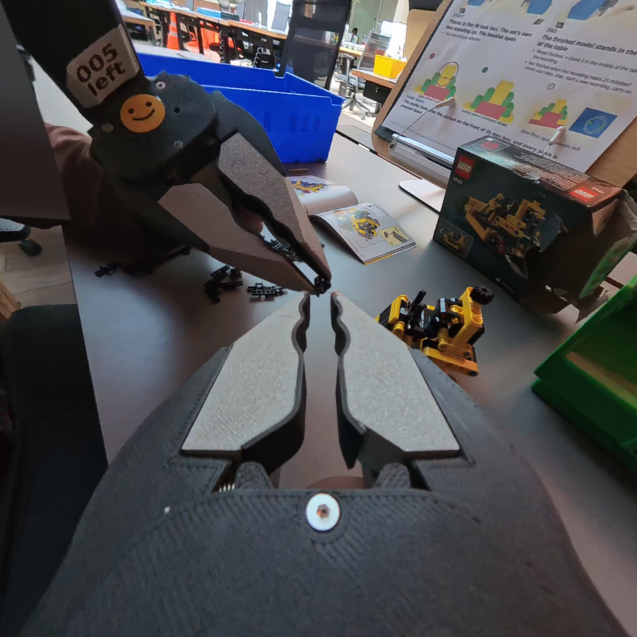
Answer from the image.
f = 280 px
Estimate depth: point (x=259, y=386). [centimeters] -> 8.0 cm from the camera.
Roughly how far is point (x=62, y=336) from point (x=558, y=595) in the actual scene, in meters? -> Close to 0.494 m.
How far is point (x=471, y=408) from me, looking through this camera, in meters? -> Maybe 0.074 m.
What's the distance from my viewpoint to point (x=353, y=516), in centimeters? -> Roughly 4.9 cm from the viewpoint.
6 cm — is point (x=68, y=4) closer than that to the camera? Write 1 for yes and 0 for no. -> 0
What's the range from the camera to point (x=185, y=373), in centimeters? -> Roughly 19.6 cm.
